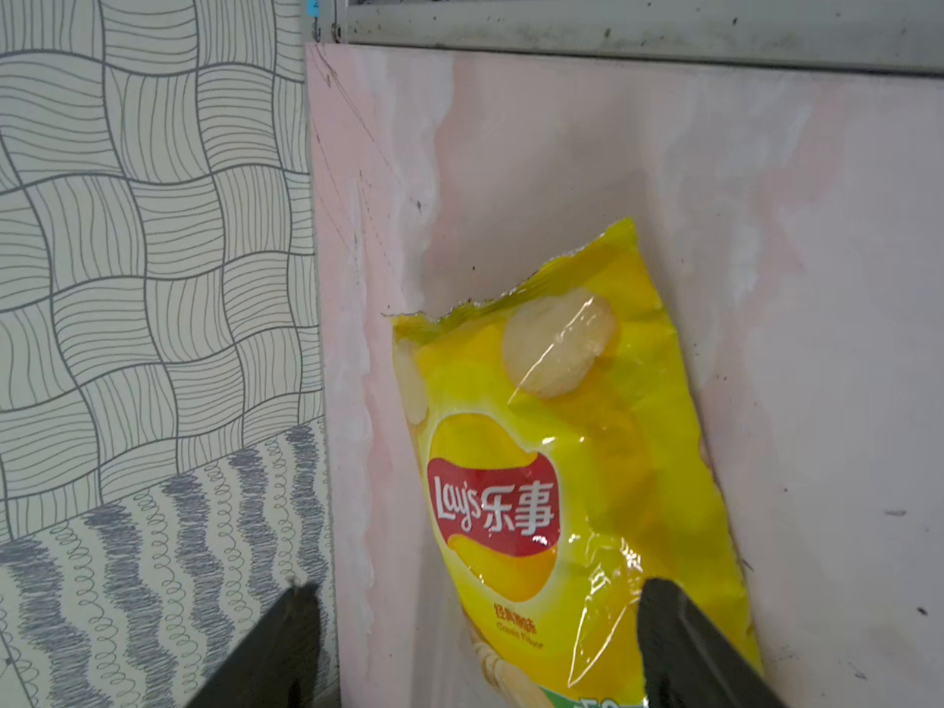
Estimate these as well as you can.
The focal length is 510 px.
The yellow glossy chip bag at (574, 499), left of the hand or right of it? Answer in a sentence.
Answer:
Aligning the TCP with the yellow glossy chip bag at (574, 499) requires a shift to the right.
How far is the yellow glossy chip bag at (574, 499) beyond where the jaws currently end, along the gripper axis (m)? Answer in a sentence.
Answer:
The remaining forward travel before the fingers are even with the yellow glossy chip bag at (574, 499) is 0.077 m.
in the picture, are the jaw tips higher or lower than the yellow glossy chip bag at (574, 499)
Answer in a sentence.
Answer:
The jaw tips are lower in the picture.
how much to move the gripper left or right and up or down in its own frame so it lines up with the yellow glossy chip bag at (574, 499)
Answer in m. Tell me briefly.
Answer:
Go 0.036 m to the right and 0.050 m down.
